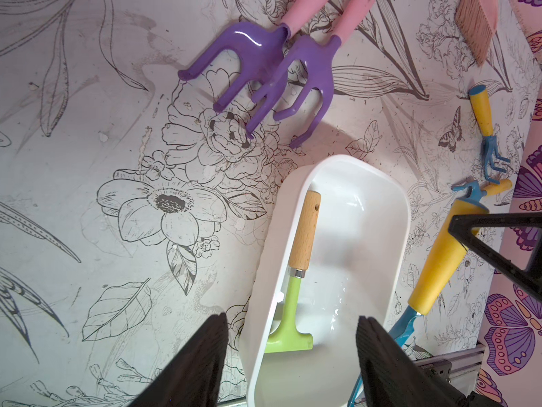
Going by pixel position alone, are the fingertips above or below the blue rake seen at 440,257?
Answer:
below
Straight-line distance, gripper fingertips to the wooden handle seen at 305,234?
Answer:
roughly 14.9 centimetres
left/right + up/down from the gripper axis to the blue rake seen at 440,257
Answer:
11.7 centimetres to the right, then 3.2 centimetres down
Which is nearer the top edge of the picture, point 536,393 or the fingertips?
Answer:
the fingertips
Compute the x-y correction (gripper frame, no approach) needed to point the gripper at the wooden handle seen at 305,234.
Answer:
1.2 centimetres to the right, then 5.2 centimetres down
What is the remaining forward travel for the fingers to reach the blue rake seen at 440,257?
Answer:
roughly 8.0 centimetres
